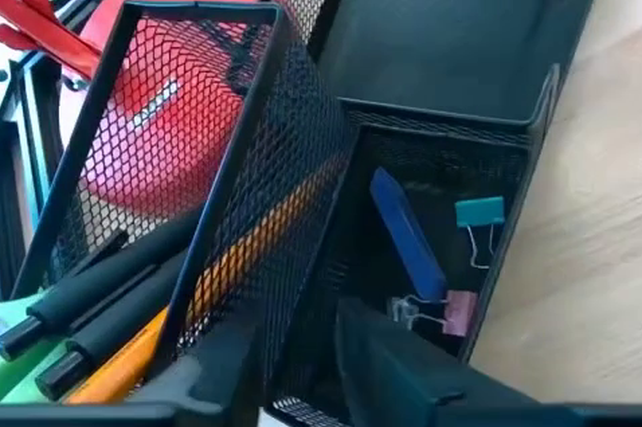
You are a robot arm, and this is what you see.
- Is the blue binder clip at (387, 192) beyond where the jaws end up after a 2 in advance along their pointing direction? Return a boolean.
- true
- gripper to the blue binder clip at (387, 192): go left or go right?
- Should be right.
